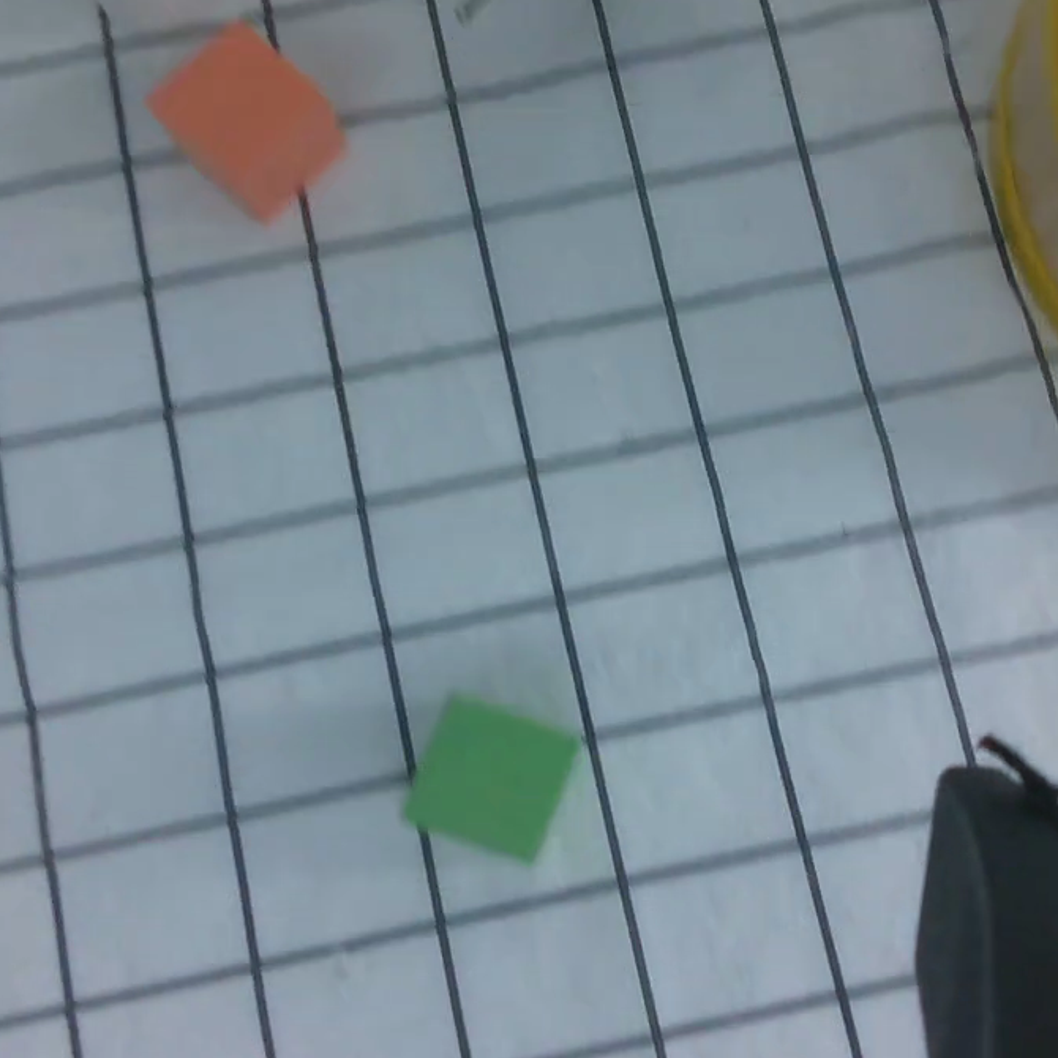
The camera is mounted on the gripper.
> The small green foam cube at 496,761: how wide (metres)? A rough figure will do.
Approximately 0.03 m.
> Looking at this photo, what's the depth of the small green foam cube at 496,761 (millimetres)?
Estimated at 340 mm.
